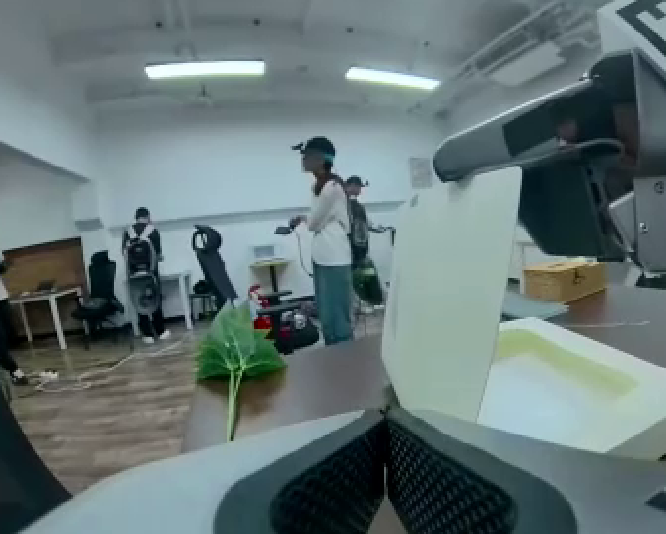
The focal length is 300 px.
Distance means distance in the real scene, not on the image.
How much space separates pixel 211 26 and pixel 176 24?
1.275 ft

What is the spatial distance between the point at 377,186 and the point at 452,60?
2.21 meters

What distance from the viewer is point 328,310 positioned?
1.87 m

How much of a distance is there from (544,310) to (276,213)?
4.13 metres

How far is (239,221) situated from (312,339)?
2.99 m

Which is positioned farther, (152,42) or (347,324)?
(152,42)

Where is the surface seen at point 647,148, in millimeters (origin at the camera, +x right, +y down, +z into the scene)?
(147, -57, 90)

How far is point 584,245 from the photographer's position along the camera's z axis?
0.490ft

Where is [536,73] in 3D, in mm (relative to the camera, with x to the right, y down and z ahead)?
(2437, -2417, 2756)

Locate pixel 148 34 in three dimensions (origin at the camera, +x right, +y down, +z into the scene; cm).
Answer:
(-205.9, -245.0, 251.9)

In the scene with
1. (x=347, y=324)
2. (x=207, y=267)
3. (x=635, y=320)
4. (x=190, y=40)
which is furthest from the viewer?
(x=190, y=40)

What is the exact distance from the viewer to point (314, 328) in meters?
1.85

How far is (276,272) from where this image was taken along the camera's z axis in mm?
4367

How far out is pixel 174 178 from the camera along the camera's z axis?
3.96 meters

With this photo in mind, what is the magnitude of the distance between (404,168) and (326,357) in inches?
186.37

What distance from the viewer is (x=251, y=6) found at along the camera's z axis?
8.169 ft

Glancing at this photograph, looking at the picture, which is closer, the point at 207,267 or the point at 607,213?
the point at 607,213

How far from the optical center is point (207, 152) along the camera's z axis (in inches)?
158.90

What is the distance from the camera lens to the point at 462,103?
435.7 centimetres

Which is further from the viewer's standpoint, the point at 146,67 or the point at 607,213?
the point at 146,67

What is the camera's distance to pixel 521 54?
2.47 metres

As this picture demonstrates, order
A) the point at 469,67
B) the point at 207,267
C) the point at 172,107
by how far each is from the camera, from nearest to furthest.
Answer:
the point at 207,267, the point at 469,67, the point at 172,107

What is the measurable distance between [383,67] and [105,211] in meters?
4.24
